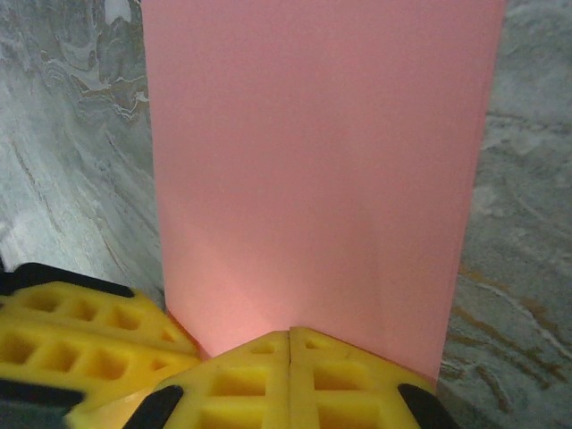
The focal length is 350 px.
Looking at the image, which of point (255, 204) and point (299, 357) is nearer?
point (299, 357)

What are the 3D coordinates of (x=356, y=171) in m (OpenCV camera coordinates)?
(0.014, -0.009, 0.073)

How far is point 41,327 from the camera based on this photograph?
0.328 ft

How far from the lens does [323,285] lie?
0.085 m

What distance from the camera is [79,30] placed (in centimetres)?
15.3

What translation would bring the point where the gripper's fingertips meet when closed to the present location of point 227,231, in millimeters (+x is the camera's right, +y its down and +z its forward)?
(-19, -30, 14)

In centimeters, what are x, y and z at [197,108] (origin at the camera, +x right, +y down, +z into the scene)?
(-2.7, -3.2, 10.6)

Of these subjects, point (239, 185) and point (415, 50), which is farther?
point (239, 185)

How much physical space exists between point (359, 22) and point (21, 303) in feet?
0.398

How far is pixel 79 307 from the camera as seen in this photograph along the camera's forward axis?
4.51 inches

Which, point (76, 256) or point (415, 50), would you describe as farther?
point (76, 256)

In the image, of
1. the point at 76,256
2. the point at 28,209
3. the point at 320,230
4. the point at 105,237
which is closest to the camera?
the point at 320,230

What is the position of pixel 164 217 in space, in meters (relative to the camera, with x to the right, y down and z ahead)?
(-0.047, 0.001, 0.132)

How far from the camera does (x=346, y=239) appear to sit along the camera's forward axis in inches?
3.07

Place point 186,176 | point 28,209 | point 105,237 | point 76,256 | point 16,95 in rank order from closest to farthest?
point 186,176
point 105,237
point 76,256
point 16,95
point 28,209

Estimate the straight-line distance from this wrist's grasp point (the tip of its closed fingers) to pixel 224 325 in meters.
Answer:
0.033

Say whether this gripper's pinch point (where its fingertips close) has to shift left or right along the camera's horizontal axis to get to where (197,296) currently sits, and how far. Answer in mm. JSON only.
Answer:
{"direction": "left", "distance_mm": 33}

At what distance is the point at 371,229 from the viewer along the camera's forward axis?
0.240 ft

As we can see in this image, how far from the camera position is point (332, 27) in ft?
0.231

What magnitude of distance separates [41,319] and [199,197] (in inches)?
2.33

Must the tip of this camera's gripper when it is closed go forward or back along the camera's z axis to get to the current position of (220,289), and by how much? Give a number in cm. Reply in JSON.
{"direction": "forward", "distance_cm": 2.2}

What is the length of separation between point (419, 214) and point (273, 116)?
4.2 centimetres

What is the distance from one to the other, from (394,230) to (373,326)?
0.91 inches

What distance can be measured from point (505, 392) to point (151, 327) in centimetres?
10.2

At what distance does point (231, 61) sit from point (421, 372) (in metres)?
0.087

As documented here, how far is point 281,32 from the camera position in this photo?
7.9 centimetres

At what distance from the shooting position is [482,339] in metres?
0.062
